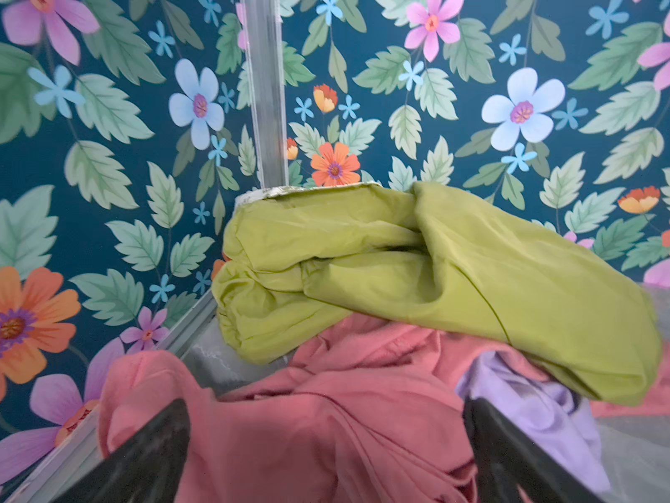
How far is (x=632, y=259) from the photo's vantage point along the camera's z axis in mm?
405

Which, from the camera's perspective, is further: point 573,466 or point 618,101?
point 618,101

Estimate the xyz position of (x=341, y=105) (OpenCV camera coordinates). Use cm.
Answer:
(0.9, -20.5, 42.5)

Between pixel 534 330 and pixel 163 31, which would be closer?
pixel 534 330

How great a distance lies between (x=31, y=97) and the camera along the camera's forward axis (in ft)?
0.647

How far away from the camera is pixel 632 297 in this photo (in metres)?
0.247

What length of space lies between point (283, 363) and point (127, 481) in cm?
20.8

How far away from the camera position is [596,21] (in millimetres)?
305

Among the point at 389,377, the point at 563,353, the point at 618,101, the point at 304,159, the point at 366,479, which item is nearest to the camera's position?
the point at 366,479

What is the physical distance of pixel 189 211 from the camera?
1.170 feet

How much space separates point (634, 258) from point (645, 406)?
0.832 ft

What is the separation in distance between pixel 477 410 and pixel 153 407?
21.2 centimetres

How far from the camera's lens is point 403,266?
233mm

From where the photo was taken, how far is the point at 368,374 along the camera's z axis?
0.174 meters

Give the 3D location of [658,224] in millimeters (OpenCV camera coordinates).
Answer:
(429, -34, 376)

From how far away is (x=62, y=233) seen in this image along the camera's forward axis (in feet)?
0.752

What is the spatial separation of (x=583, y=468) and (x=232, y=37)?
522 millimetres

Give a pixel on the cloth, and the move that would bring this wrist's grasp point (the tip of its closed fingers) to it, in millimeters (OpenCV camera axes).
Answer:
[337,361], offset (3, 21, 104)
